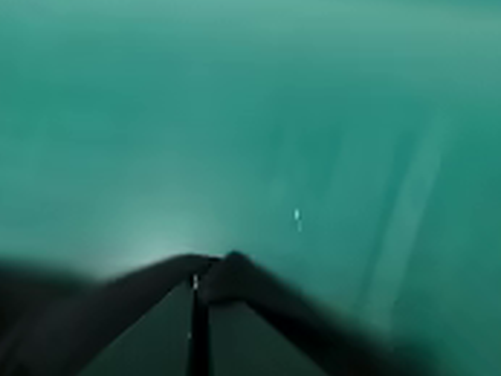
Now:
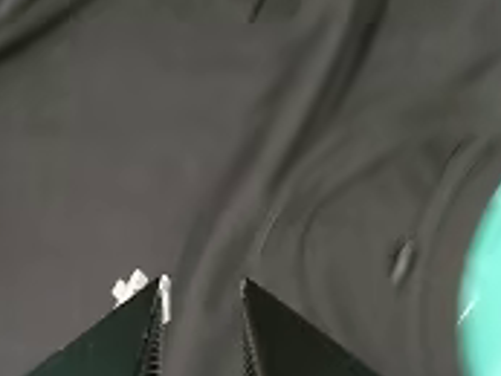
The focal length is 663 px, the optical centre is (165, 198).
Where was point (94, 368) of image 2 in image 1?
on the gripper
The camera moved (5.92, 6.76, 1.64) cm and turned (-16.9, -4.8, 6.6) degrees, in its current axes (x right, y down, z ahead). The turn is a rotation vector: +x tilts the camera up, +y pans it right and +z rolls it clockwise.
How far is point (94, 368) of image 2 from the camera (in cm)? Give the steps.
In image 1: it moves with the camera, so can't triangulate
Estimated depth ≈ 11.5 cm
